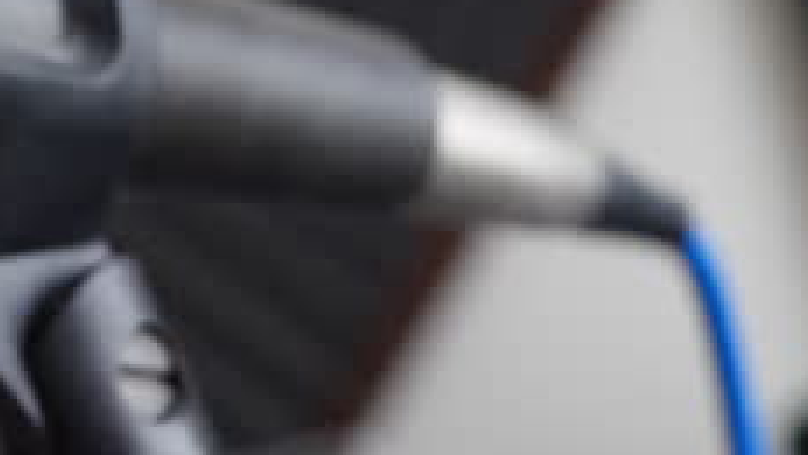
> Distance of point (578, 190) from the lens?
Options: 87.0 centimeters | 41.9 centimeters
41.9 centimeters
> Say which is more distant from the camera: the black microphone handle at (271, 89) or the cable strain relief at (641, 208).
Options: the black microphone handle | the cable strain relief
the cable strain relief
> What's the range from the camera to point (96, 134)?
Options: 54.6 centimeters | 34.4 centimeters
34.4 centimeters
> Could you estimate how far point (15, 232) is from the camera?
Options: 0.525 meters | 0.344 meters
0.344 meters
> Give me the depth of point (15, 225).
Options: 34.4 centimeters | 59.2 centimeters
34.4 centimeters
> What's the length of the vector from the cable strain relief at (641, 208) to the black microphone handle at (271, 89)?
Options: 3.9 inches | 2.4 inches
3.9 inches
